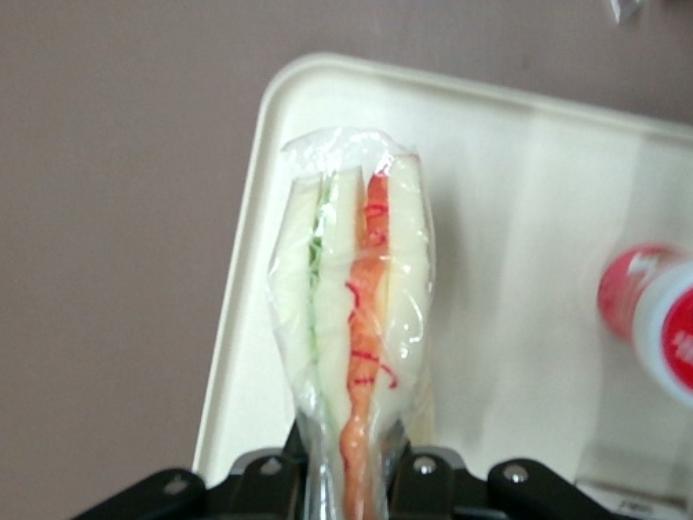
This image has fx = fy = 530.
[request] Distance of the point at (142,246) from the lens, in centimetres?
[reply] Around 31.0 cm
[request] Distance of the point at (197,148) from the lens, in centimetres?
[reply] Around 29.5 cm
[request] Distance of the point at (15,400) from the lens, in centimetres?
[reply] Around 34.1 cm
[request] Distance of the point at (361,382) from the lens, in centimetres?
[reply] Around 13.0 cm
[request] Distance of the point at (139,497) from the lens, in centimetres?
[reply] Around 10.4 cm
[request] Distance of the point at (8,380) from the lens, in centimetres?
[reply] Around 34.1 cm
